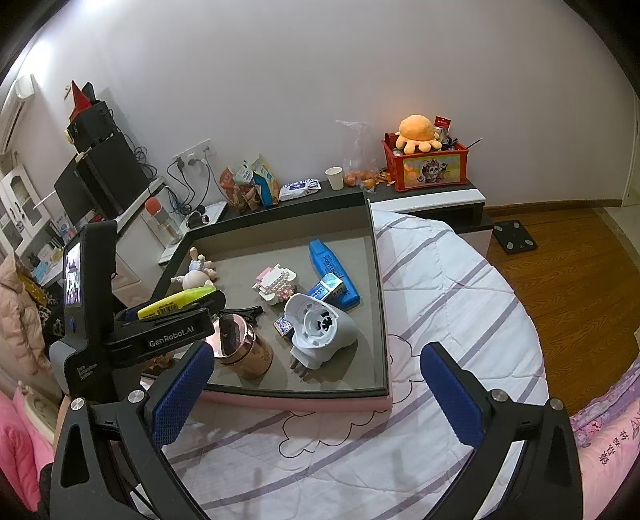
Query: If you stretched a string from the tray at (380, 303) straight to the striped bedspread at (440, 320), how long would it be? Measure in m. Just the number.
Result: 0.079
Query: For this image, determine the depth of the striped bedspread at (440, 320). Measure in m. Just the number.
Result: 0.213
Query: Please compute the straight-line distance between the paper cup at (334, 176) and the orange plush at (418, 131). Measure in m. Just the number.
Result: 0.409
Query: Quick one: how much further out is the paper cup at (334, 176) than the tray at (380, 303)? Measure in m. Just the number.
Result: 0.825
Query: how far the spot at pixel (239, 408) from the spot at pixel (498, 139)
Measure in m. Just the number.
Result: 1.461
Query: How far off is the orange plush at (418, 131) from whoever took this picture? Measure in m. Just the number.
Result: 0.773
Query: From the camera's point of view, is the spot at pixel (332, 189) more than 2 metres away?
Result: Nope
Query: How much farther from the viewer is the spot at pixel (148, 163) than the spot at pixel (239, 408)? Measure in m. Just the number.
Result: 0.830
